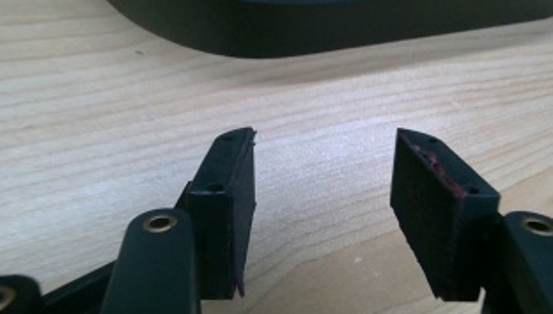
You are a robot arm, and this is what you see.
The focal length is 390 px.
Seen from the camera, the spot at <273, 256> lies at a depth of 5 inches.
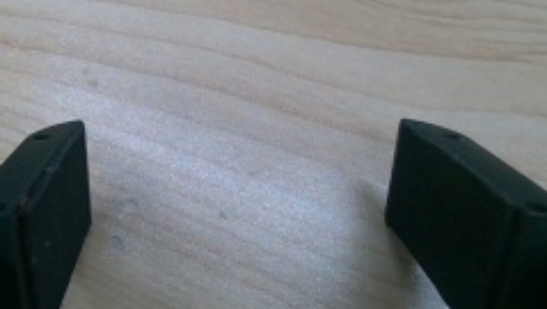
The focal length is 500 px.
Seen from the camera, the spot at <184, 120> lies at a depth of 4 inches.
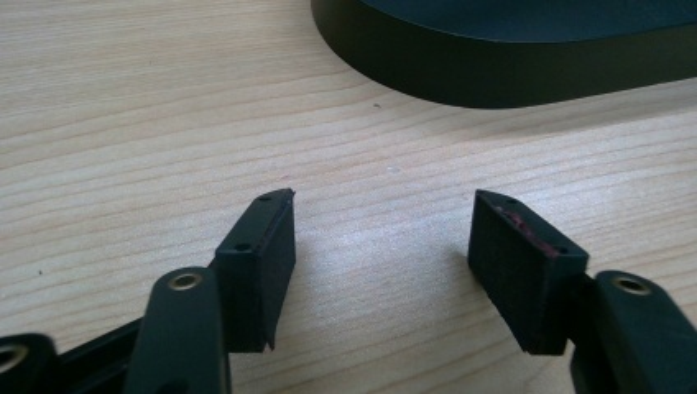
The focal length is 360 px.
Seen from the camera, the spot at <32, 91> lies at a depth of 6 inches.
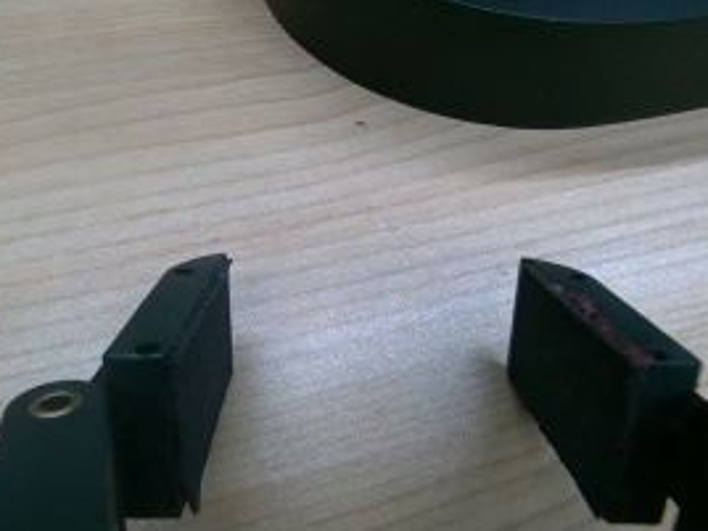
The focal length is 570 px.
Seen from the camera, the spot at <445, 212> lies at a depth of 5 inches.
